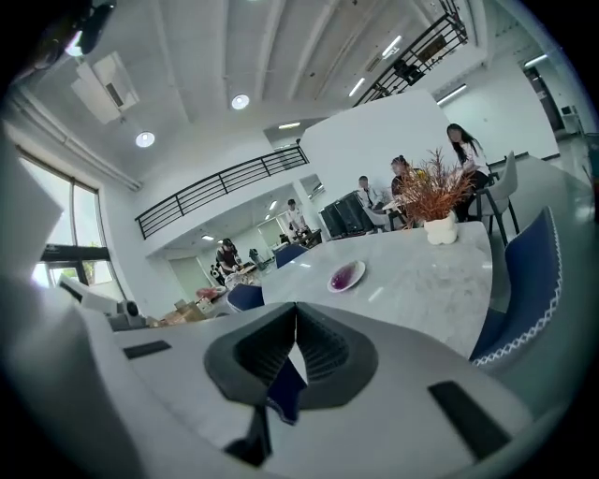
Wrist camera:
measured depth of point [201, 214] = 357.6 cm
distant one of point [414, 296], the eggplant at pixel [343, 277] = the eggplant at pixel [343, 277]
point [378, 235] z distance from camera = 69.6 cm
distance from camera to point [385, 123] = 205.4 cm
front-most of point [424, 283], point [370, 246] = point [424, 283]
